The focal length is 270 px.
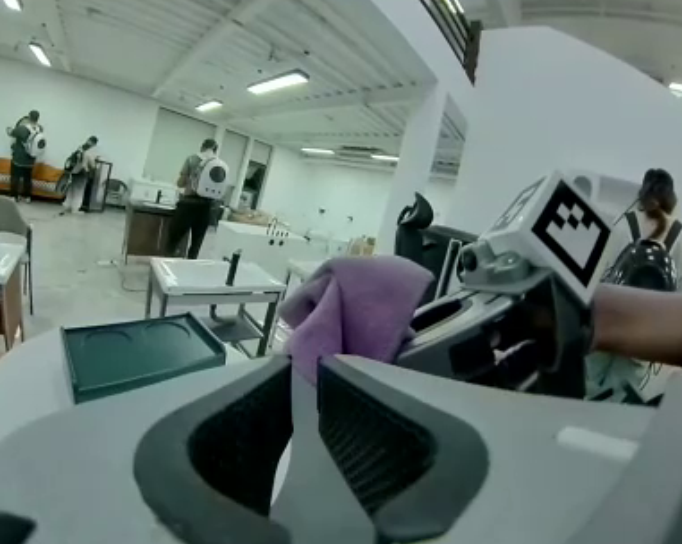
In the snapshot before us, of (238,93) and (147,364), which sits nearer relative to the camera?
(147,364)

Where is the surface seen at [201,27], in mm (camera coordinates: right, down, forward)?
(-1495, -2650, 1968)

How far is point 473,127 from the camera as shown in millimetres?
2700

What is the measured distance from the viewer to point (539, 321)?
148 mm

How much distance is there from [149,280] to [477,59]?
419.4 cm

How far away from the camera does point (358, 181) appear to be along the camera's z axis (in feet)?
15.892

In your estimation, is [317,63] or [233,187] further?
[233,187]

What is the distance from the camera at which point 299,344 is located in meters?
0.154

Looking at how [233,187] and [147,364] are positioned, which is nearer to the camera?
[147,364]

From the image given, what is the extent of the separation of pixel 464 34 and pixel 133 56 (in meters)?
4.810

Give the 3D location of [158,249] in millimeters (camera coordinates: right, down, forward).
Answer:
(-2240, -215, 2883)

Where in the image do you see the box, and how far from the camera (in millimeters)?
[142, 355], 353 millimeters

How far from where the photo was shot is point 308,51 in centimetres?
229.6

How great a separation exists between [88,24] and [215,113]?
271.2cm

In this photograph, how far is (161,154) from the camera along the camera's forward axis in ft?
13.593

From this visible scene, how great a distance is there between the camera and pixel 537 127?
228.1 centimetres

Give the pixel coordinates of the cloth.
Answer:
(351, 308)

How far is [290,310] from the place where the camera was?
183mm

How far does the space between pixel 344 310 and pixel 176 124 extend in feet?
18.828
